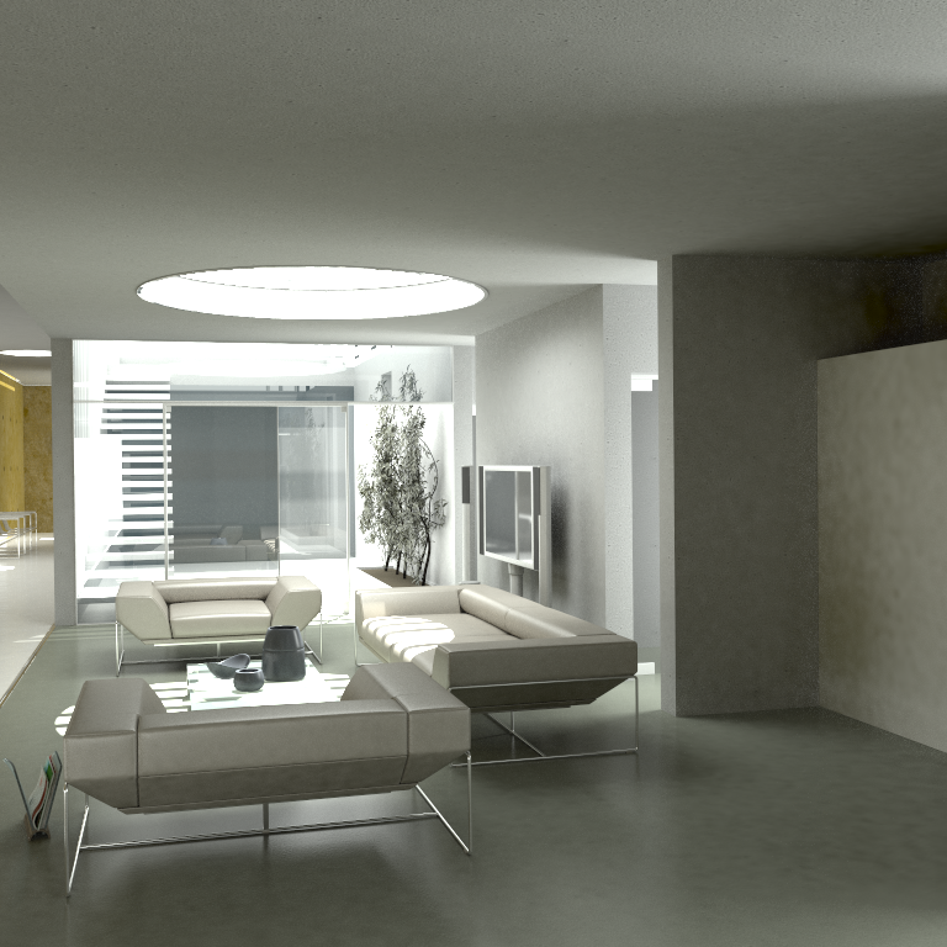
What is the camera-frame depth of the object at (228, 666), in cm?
667.1
